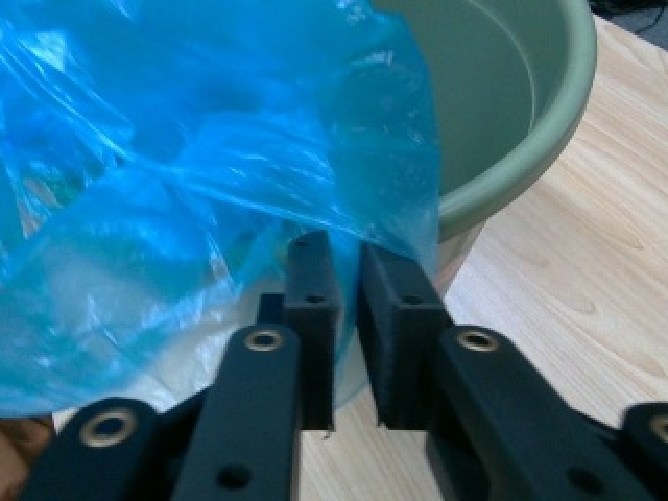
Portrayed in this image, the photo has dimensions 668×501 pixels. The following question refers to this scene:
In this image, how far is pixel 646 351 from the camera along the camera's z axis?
11.65 inches

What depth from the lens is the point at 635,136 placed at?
38.8cm

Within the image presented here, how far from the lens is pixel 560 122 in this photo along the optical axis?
136 mm

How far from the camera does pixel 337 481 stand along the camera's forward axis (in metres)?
0.264

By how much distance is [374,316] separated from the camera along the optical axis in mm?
85

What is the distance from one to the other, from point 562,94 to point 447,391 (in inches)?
4.43

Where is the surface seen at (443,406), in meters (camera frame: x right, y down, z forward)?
(0.017, 0.024, 0.073)

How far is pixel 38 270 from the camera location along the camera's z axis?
124 millimetres

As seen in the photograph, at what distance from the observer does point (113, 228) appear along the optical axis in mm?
123

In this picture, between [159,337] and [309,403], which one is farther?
[159,337]

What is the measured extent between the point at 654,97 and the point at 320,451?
40.4 centimetres

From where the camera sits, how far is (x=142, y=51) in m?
0.135

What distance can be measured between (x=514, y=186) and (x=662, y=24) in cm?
167.8

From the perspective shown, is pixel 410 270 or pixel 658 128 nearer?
pixel 410 270

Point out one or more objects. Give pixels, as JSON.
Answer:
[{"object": "bag", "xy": [117, 188]}]

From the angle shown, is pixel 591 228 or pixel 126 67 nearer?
pixel 126 67

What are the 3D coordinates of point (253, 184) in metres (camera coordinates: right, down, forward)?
(-0.019, -0.016, 0.107)

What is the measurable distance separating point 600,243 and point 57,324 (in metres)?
0.345
